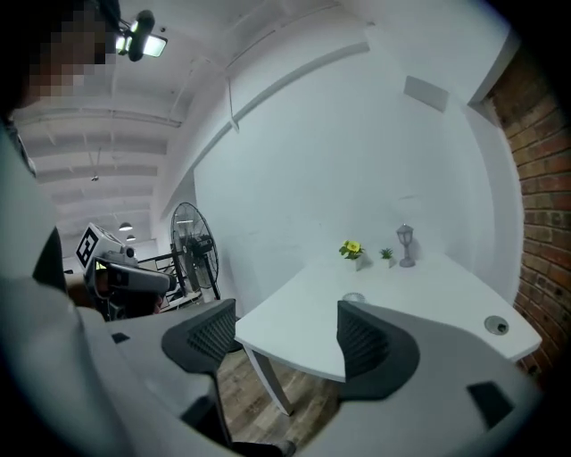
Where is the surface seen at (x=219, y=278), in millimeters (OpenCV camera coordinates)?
(-789, 583, 1447)

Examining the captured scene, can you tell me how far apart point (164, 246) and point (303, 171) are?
14.791 feet

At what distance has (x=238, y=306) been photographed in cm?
132.0

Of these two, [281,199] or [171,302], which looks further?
[171,302]

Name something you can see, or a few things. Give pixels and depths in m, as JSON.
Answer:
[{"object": "wall", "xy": [277, 196], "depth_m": 0.877}]

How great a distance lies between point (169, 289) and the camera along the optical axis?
0.486ft

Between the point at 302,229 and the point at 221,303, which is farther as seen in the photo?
the point at 302,229

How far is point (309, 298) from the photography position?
1.549 ft

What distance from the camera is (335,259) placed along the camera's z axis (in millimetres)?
730

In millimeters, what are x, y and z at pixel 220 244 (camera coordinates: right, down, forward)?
(-672, 150, 1309)

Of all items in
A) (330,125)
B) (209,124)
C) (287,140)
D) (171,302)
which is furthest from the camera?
(171,302)

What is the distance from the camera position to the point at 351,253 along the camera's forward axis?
0.577 meters

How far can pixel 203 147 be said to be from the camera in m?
1.231

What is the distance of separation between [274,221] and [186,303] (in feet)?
7.479

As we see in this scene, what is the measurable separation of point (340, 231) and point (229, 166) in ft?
3.490

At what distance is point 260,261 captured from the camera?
40.94 inches

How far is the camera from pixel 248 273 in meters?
1.137

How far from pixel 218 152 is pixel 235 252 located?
1016 millimetres
